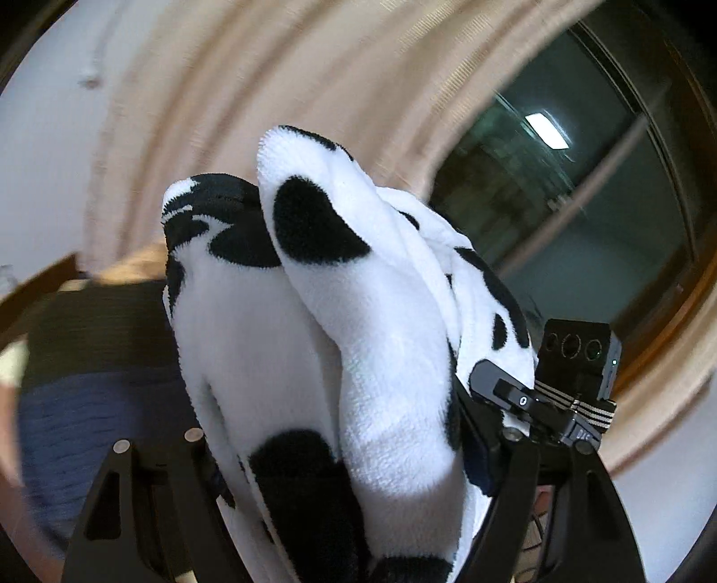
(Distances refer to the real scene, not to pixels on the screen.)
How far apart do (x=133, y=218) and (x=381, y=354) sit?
971 mm

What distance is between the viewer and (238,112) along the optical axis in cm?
45.5

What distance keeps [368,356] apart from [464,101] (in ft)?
1.758

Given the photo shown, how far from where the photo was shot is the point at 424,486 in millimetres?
70

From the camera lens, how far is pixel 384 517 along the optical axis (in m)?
0.068

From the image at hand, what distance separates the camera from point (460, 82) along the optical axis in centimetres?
35.2

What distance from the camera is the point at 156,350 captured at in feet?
0.703

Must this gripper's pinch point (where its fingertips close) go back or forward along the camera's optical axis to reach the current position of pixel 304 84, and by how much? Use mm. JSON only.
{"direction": "forward", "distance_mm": 293}

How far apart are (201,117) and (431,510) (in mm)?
755

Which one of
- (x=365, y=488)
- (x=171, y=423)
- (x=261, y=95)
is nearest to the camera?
(x=365, y=488)

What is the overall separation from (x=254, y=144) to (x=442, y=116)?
0.396 m

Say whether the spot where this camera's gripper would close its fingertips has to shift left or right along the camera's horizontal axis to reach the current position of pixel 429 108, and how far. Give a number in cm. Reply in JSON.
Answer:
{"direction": "right", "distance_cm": 13.8}

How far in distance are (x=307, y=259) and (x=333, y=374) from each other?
0.035m

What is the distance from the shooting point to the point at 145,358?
0.657 feet

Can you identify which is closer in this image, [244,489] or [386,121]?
[244,489]

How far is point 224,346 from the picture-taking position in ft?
0.265

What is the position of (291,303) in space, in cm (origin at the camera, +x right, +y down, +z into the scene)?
(-2.0, 0.0, 8.5)

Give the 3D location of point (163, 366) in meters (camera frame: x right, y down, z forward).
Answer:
(-0.182, 0.061, 0.211)

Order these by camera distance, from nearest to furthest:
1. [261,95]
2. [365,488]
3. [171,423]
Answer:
[365,488]
[171,423]
[261,95]

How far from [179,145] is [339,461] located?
2.522 feet

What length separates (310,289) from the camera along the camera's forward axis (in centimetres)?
8.3

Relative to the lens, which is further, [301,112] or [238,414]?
[301,112]

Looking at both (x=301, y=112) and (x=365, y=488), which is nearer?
(x=365, y=488)

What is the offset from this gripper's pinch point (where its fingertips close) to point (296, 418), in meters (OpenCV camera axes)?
(-0.017, 0.000, -0.055)

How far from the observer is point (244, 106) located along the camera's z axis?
0.446 m

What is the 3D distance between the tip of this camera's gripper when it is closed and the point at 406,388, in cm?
5.8

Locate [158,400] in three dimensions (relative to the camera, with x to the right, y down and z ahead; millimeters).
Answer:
(-174, 87, 187)
